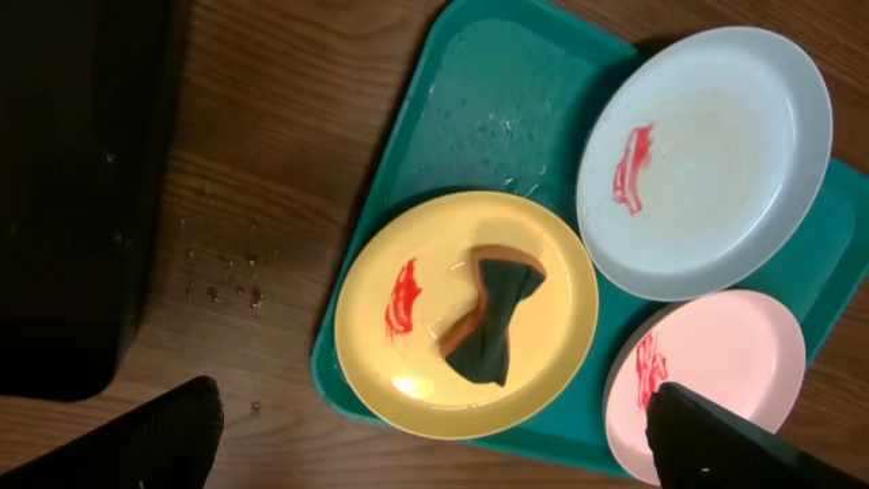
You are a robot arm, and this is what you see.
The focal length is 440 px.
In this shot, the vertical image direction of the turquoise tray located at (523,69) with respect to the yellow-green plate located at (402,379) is up.
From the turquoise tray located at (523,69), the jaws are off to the left as seen in the photo.
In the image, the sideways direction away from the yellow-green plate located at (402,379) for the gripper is right.
